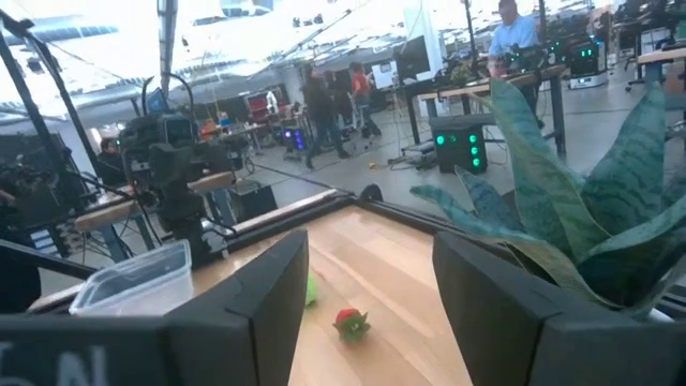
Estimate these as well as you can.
<question>gripper has to go left to reach the potted plant at (596, 229)?</question>
<answer>no</answer>
<question>How far does the arm still need to advance before the fingertips are even with the potted plant at (596, 229)? Tell me briefly.</question>
<answer>The potted plant at (596, 229): 6.2 cm.</answer>
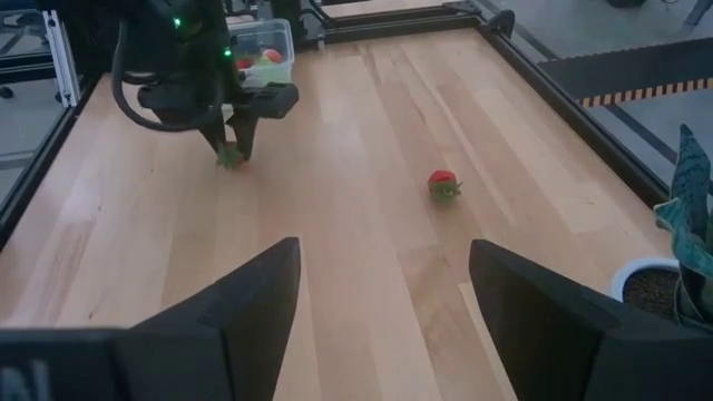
<question>gripper has to go left to reach the potted plant at (684, 217)?</question>
<answer>no</answer>
<question>How far does the arm still need to advance before the fingertips are even with the small red strawberry at (443, 185)? Tell me briefly.</question>
<answer>The small red strawberry at (443, 185): 29.3 cm.</answer>
